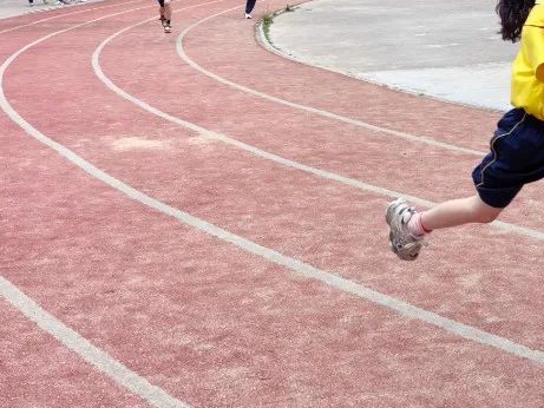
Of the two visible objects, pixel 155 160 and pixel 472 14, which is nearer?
pixel 155 160

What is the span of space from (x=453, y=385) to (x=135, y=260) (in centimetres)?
239

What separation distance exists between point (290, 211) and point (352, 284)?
143cm

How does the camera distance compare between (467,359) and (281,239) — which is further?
(281,239)

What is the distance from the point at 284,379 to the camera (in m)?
4.37

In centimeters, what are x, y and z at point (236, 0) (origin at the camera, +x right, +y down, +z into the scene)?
(-80, -459, 2398)

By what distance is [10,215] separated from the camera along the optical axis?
23.5 ft

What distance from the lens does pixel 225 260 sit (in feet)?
19.4

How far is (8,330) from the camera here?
516 centimetres

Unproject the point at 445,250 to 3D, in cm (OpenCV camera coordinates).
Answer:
(95, 26, 582)

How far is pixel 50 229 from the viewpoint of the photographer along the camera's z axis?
6.77m

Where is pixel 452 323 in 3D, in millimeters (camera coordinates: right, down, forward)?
(817, 541, 4817)

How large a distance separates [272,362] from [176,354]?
0.45 m

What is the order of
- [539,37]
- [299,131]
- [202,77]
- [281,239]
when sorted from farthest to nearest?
[202,77] > [299,131] > [281,239] > [539,37]

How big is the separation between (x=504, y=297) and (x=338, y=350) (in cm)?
97

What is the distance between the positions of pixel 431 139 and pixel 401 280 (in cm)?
337

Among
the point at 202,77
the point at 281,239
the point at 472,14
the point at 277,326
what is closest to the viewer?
the point at 277,326

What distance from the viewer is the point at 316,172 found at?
7.69m

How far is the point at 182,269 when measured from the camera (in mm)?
5826

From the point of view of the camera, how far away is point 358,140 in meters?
8.68

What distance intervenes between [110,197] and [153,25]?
12.4 m

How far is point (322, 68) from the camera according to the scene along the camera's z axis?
12.7 metres
